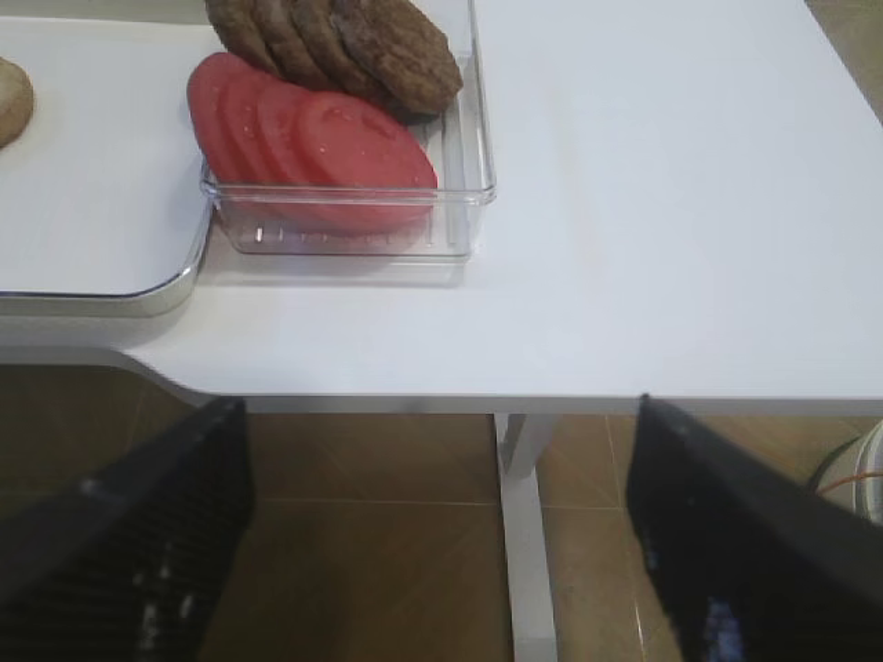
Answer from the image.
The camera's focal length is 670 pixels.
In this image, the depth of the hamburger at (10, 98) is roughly 36.2 cm.
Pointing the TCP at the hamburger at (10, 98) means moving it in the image up.
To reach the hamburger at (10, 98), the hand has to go left.
